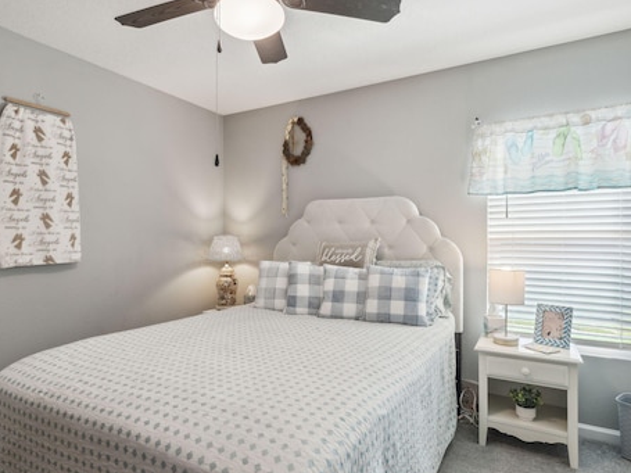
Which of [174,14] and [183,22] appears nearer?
[174,14]

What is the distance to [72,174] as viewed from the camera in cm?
275

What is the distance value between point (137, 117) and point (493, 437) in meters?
3.55

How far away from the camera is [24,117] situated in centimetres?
250

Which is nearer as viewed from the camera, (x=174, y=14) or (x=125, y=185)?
(x=174, y=14)

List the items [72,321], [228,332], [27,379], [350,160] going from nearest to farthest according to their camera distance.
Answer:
[27,379]
[228,332]
[72,321]
[350,160]

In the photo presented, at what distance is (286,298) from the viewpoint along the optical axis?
109 inches

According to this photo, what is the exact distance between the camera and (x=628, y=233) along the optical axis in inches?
92.0

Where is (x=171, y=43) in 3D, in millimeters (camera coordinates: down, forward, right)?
(-1279, 2623, -955)

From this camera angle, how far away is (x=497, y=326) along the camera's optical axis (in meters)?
2.50

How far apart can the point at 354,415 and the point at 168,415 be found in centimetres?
57

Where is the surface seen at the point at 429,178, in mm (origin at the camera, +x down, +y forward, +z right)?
(-448, 2979, 888)

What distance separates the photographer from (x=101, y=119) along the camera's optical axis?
2.99m

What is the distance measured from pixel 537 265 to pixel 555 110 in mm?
1041

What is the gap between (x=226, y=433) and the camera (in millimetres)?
1036

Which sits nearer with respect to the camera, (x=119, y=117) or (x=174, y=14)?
(x=174, y=14)

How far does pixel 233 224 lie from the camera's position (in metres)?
4.04

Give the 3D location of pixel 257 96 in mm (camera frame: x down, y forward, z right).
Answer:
(-1263, 3533, -521)

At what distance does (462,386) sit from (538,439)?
639 millimetres

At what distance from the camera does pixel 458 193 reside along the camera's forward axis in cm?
285

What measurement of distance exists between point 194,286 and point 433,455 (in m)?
2.65

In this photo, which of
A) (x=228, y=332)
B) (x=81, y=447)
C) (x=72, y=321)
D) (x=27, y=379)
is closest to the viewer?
(x=81, y=447)

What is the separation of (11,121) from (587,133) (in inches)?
141
